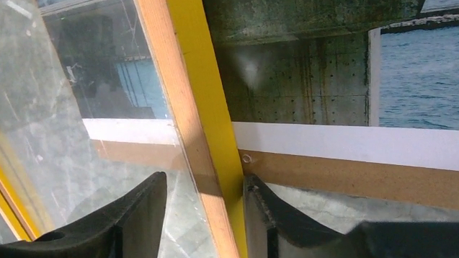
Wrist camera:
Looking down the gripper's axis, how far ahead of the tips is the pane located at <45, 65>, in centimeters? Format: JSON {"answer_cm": 8.6}
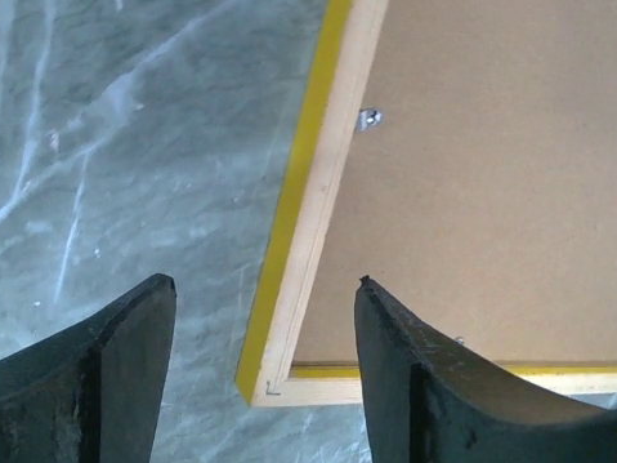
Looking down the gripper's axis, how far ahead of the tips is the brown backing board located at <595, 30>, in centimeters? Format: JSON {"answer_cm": 16.9}
